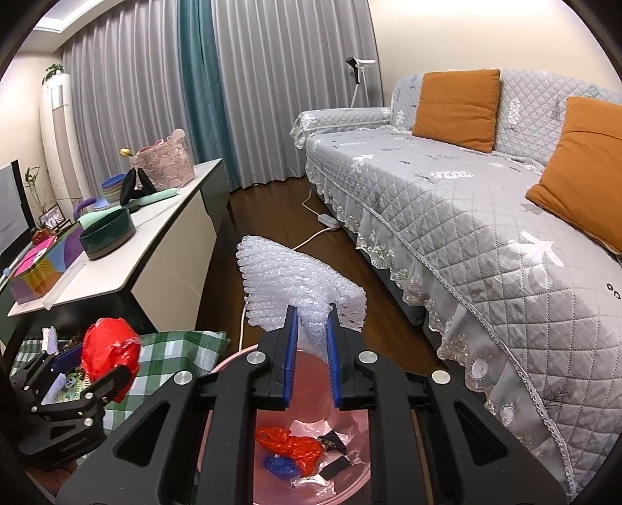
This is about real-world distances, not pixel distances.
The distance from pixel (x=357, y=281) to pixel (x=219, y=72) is 76.8 inches.
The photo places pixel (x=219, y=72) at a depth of 56.6 inches.
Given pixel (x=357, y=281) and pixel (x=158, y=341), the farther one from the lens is pixel (x=357, y=281).
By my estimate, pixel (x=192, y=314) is 19.9 inches from the camera.
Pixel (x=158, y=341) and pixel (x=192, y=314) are 8.3 inches apart.
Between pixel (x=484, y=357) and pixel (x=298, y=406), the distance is 14.0 inches.
